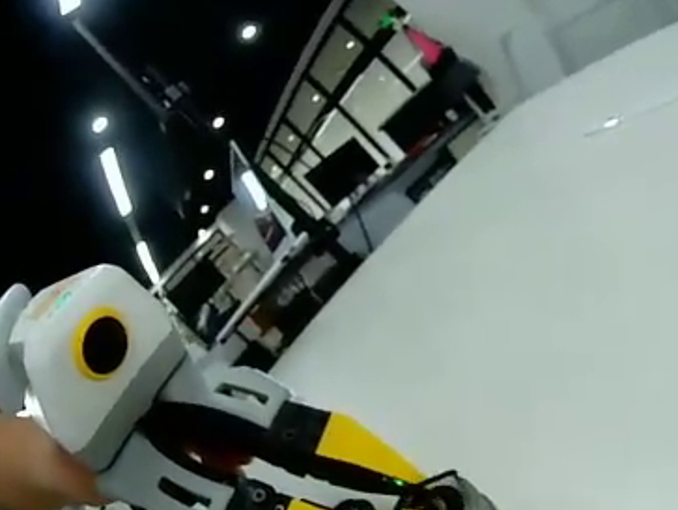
Checking: how far is the point at <355, 294> from my camera right now? Use a full sentence. -> The camera depth at the point at <355, 294> is 0.571 meters.
Checking: how far is the point at <124, 228> from my camera right now? Use a full sentence. -> The camera depth at the point at <124, 228> is 3.787 meters.
Checking: how far is the point at <172, 269> from my camera right now? Use a full sentence. -> The camera depth at the point at <172, 269> is 4.629 meters.
Checking: how far is the point at <652, 135> from my camera right now? Use a full sentence. -> The camera depth at the point at <652, 135> is 0.256 meters.
Checking: how far is the point at <479, 258> from my camera right now? Use a full sentence. -> The camera depth at the point at <479, 258> is 0.333 meters.
